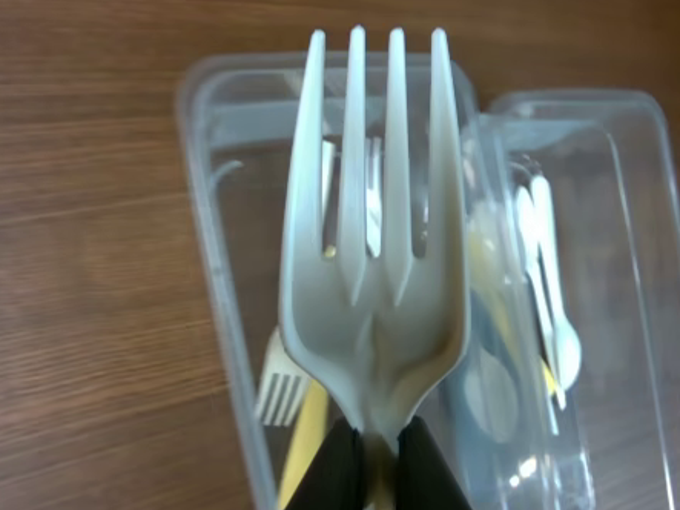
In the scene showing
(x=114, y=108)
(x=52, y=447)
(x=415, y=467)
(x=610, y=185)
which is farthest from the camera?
(x=610, y=185)

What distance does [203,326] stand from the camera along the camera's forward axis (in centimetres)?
27.8

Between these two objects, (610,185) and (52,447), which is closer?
(52,447)

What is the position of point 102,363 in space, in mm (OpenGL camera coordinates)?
(-119, -55, -260)

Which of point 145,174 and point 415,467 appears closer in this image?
point 415,467

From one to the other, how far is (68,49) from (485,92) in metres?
0.263

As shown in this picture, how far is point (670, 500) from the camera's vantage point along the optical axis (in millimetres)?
398

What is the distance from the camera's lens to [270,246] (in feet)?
0.966

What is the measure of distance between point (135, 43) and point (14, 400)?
0.190 metres

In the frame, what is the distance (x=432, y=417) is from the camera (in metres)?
0.321

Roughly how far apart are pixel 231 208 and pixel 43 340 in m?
0.112

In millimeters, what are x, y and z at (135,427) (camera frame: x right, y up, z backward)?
(-104, -89, -262)

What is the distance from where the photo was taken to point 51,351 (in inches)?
9.95

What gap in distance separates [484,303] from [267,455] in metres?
0.169

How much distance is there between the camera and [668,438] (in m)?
0.403

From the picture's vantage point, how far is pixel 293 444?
290 mm

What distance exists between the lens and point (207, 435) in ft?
0.900

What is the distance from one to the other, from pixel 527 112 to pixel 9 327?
27.6 cm

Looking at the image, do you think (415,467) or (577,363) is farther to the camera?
(577,363)

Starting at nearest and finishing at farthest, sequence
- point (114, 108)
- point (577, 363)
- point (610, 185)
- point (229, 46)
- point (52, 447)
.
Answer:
point (52, 447) < point (114, 108) < point (229, 46) < point (577, 363) < point (610, 185)

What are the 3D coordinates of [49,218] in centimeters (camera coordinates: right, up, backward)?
(-14.2, 1.8, -25.7)

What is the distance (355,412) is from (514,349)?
0.922ft

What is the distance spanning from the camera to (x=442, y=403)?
1.066 ft
